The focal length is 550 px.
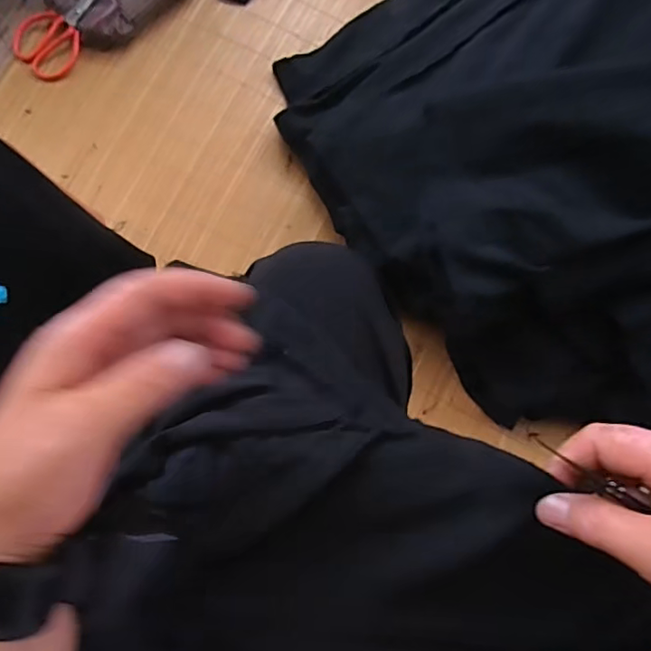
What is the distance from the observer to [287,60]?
928mm

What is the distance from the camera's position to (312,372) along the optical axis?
0.348 metres

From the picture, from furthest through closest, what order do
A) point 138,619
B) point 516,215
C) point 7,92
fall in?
point 7,92 → point 516,215 → point 138,619

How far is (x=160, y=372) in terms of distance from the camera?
0.224 m

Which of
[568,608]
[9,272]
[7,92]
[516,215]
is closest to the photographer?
[568,608]

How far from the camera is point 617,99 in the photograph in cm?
61.3

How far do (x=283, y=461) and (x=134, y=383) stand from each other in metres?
0.118

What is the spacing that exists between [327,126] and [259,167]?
0.160 m

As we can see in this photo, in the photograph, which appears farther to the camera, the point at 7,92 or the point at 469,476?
the point at 7,92

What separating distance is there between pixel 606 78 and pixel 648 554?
1.698ft

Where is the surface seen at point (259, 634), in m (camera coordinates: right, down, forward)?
(-0.039, 0.175, 0.296)

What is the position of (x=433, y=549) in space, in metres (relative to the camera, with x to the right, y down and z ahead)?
(0.056, 0.122, 0.298)

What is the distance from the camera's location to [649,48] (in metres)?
0.655

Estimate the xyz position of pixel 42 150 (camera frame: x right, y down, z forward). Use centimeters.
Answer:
(-45.7, -28.0, 85.1)

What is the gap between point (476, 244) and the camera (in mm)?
676

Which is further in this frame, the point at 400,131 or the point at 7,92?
the point at 7,92

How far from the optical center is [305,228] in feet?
2.890

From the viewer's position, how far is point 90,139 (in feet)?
2.875

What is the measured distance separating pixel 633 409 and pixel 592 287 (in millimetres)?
182

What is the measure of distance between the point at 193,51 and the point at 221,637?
90.8cm

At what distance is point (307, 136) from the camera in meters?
0.807

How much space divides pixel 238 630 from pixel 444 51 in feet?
2.424

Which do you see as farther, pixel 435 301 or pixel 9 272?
pixel 435 301
